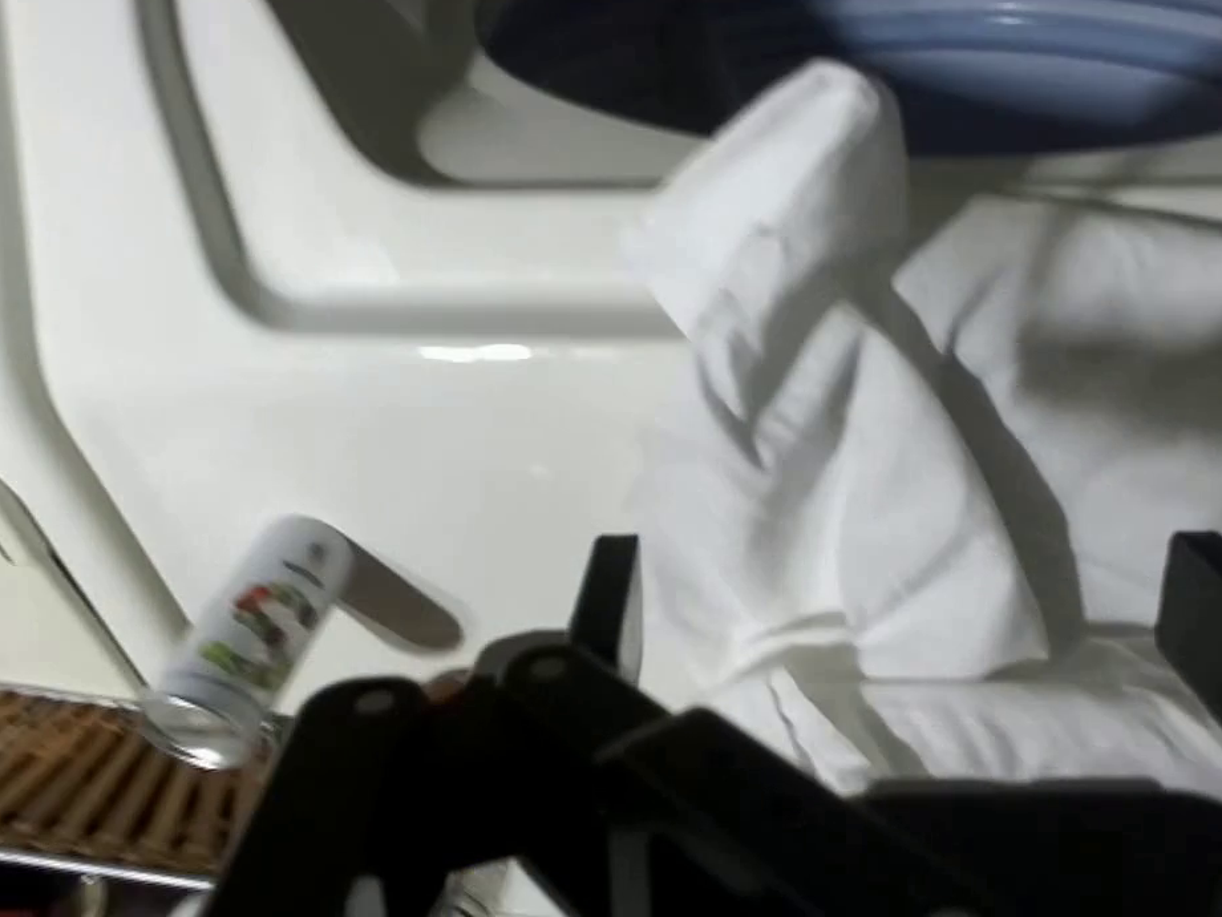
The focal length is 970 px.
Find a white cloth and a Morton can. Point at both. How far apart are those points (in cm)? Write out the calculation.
White cloth: at (1004, 390), depth ~ 32.5 cm
Morton can: at (207, 699), depth ~ 33.2 cm
Gap across the image ~ 29.0 cm
Depth gap = 33.2 - 32.5 = 0.7 cm
Straight-line distance = sqrt(gap across the image**2 + depth gap**2) = sqrt(29.0**2 + 0.7**2) = 29.0 cm
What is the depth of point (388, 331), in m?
0.34
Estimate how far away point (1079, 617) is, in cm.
35.7
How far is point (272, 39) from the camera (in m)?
0.34
